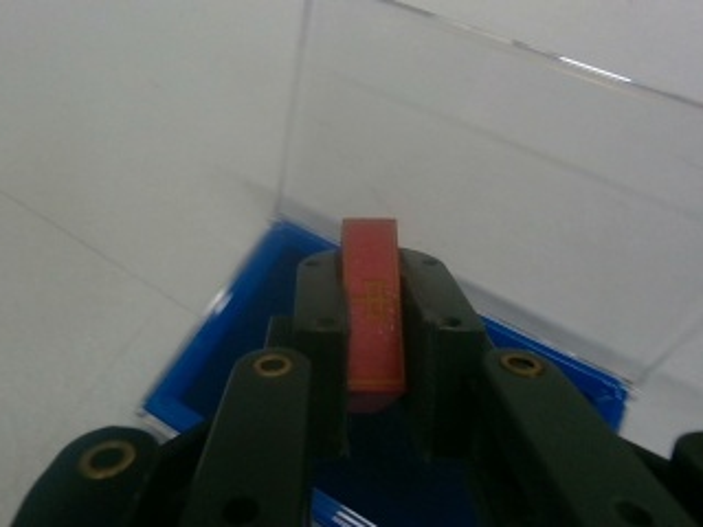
What distance separates the flat red block at pixel (370, 315) from the camera?
9 cm

Let me check the distance from point (288, 71) to the flat red block at pixel (370, 315).
19 cm

What's the depth to point (88, 249)?
19 cm

Estimate the distance between the camera and the blue box at pixel (236, 330).
16 cm

how far between the blue box at pixel (236, 330) and point (578, 312)
13 cm

depth from camera for point (690, 468)
6 cm

I need the actual distance from point (88, 249) to point (416, 264), not the on-screen one.
15 cm

